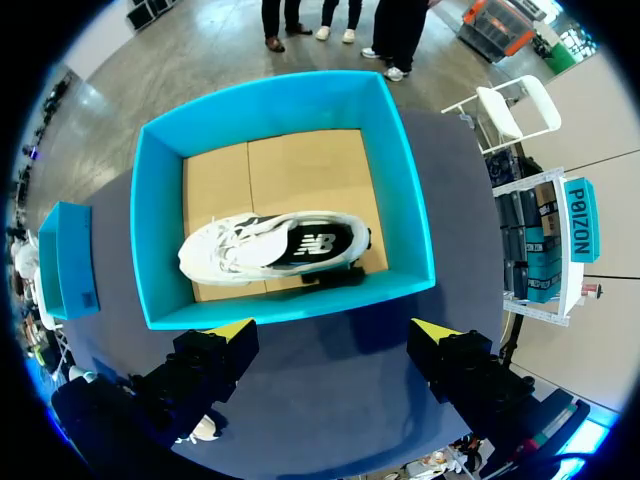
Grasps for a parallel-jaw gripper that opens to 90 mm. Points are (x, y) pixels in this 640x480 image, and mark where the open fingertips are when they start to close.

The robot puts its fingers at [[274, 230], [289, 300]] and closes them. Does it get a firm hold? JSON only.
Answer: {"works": false, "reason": "blocked"}

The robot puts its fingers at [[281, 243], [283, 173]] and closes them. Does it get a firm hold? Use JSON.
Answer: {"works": false, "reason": "finger_hits_object"}

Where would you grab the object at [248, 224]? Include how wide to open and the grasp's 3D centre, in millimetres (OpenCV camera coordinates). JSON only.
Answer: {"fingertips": [[278, 209], [280, 283]], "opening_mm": 89, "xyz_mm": [-66, 1, 247]}

